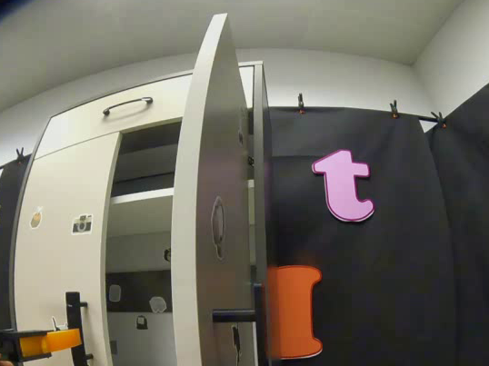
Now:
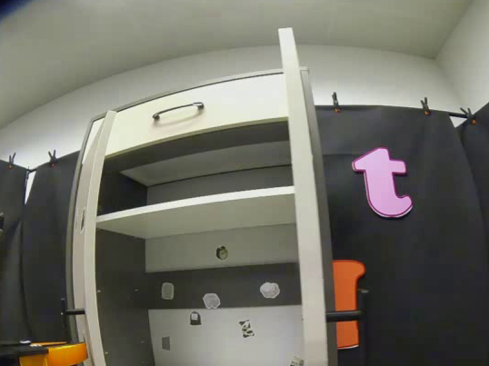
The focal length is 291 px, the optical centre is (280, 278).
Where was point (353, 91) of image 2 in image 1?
[323, 94]
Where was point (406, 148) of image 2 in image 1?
[371, 151]
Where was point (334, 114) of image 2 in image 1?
[297, 116]
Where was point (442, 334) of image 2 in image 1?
[404, 343]
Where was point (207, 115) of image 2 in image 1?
[155, 110]
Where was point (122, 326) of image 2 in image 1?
hidden
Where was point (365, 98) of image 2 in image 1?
[333, 100]
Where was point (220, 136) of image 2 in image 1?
[164, 131]
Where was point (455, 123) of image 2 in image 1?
[425, 127]
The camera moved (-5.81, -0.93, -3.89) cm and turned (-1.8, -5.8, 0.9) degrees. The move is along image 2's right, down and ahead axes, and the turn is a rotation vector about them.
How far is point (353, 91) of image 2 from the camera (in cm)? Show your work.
Same point in image 1: (323, 94)
Lens distortion: too large to triangulate
Estimated depth ≈ 134.4 cm
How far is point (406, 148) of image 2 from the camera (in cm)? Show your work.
Same point in image 1: (371, 151)
Lens distortion: too large to triangulate
Estimated depth ≈ 93.8 cm
